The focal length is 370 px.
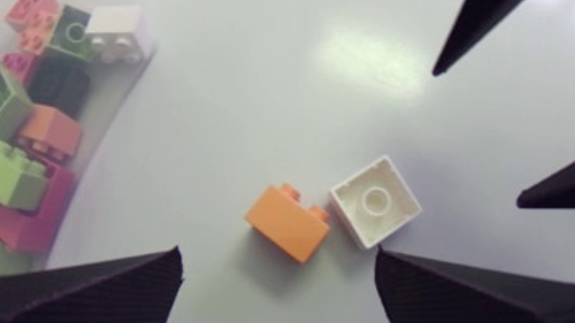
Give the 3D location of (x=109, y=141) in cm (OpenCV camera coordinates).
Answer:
(-10.4, -1.2, 19.6)

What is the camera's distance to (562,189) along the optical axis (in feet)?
0.35

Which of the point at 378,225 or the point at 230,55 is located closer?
the point at 378,225

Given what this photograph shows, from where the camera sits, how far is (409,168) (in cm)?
18.7

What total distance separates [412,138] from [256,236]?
9.8 centimetres

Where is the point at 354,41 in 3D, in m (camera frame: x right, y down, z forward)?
(0.040, -0.072, 0.208)

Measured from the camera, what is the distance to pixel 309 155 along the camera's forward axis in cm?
19.0

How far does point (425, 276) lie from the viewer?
7.7 cm

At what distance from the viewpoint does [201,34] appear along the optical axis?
212mm

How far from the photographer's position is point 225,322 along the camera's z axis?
16.9cm

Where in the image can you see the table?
(262, 31)

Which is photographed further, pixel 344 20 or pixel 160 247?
pixel 344 20

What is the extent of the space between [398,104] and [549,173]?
0.353 feet

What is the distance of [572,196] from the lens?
10.3cm

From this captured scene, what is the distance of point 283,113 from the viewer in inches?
7.74

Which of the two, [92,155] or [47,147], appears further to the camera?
[92,155]

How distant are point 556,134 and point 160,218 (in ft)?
0.80

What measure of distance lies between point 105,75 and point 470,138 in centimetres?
21.2
